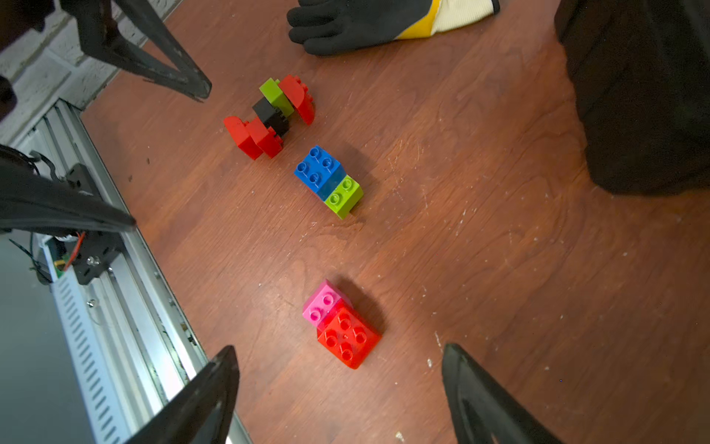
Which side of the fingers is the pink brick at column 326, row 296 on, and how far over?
Left: 15mm.

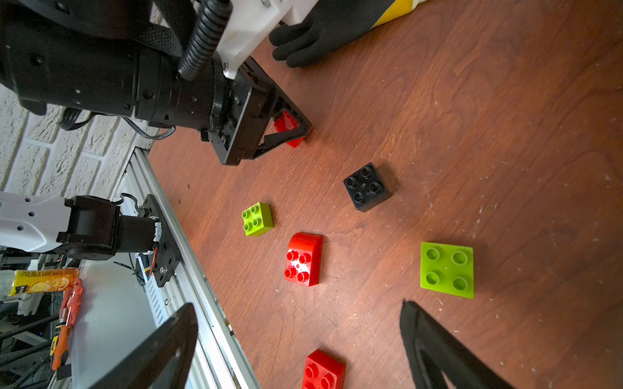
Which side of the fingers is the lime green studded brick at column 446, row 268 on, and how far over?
Right: 102mm.

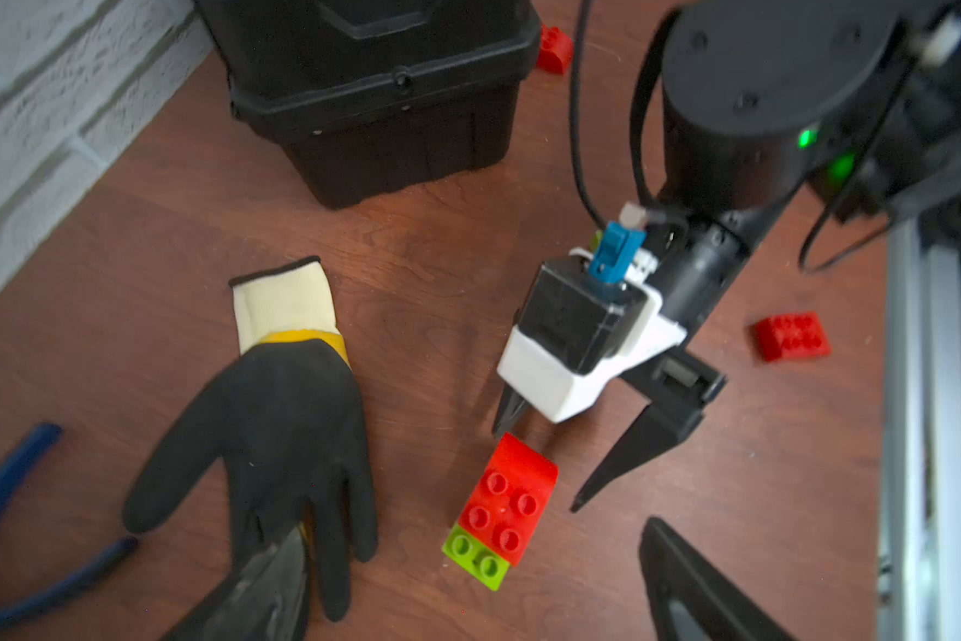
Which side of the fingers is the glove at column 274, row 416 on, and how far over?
Left: 145mm.

